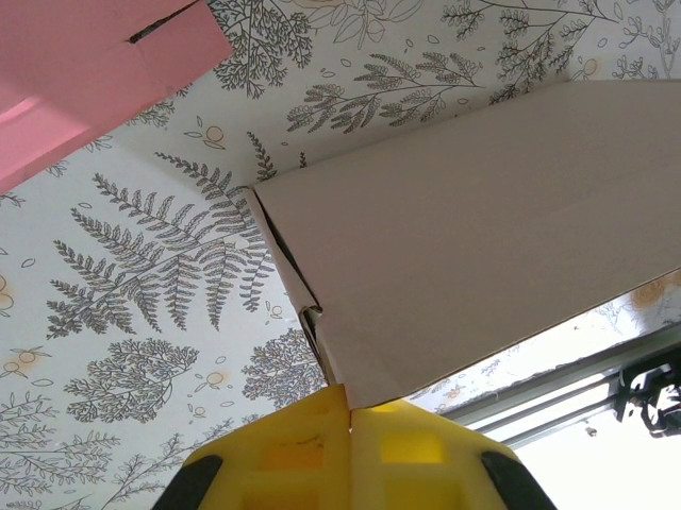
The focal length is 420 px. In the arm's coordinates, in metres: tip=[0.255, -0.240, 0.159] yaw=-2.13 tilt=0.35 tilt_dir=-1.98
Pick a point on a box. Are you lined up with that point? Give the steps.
Box: pixel (431, 247)
Going straight down, the gripper lands at: (256, 221)
Error right in the image ~ 0.038 m
Error up in the image ~ 0.022 m (as if seen from straight overhead; perspective puts the point's pixel below the landing spot)
Image right, in the arm's axes = (cos(yaw), sin(yaw)) = (cos(-2.13), sin(-2.13)) = (-0.531, -0.848)
Image up, in the arm's axes = (-sin(yaw), cos(yaw)) = (0.848, -0.531)
Move = error right * image right + error up * image up = 0.038 * (-0.531, -0.848) + 0.022 * (0.848, -0.531) = (-0.002, -0.044) m
Target = tip + move = (0.255, -0.240) + (-0.002, -0.044) = (0.253, -0.284) m
Length of the move = sqrt((-0.002)**2 + (-0.044)**2) = 0.044 m
Lined up (within 0.02 m)? 0.044 >= 0.02, so no
